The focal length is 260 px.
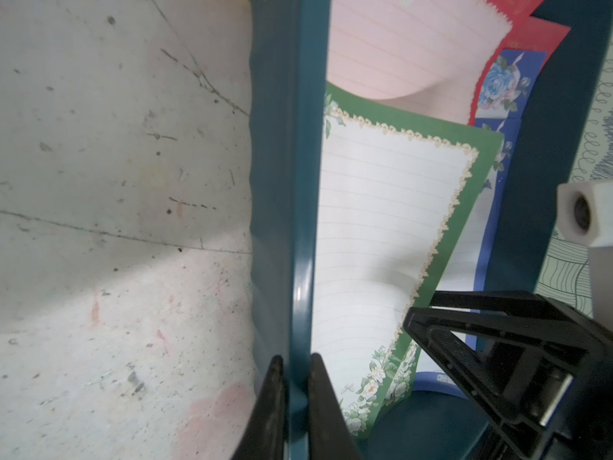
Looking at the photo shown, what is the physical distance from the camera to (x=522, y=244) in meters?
0.221

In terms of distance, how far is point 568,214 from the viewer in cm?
15.6

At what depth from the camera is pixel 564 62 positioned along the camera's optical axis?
18.3 cm

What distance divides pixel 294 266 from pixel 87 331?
4.00 inches

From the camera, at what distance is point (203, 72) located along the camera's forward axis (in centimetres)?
10.5

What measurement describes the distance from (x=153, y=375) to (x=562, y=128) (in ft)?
0.989

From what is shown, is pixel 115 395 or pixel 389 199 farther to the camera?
pixel 389 199

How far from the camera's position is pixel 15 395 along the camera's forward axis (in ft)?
0.318

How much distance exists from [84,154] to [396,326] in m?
0.216

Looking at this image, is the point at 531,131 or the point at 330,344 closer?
the point at 330,344

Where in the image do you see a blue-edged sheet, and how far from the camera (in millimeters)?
(485,239), 234 millimeters

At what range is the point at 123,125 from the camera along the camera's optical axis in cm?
9.5

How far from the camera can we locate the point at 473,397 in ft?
0.490

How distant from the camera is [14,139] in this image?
79 millimetres

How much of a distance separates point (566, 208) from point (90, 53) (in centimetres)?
24.1

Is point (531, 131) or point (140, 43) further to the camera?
point (531, 131)

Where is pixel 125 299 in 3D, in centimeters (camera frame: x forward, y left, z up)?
(11.1, 8.0, -2.9)

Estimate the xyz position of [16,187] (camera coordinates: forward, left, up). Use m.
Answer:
(0.082, 0.098, 0.013)

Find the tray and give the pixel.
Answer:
[279, 179]
